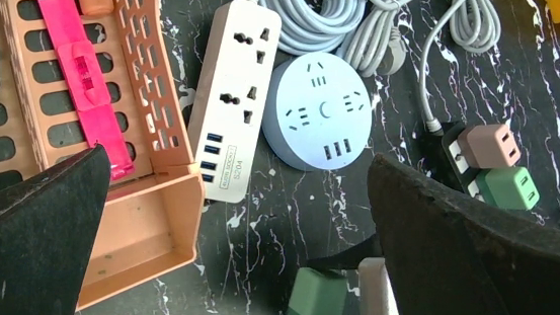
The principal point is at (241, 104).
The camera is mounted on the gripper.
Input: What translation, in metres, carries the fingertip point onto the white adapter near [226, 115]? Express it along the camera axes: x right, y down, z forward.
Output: [-0.009, -0.009, 0.190]
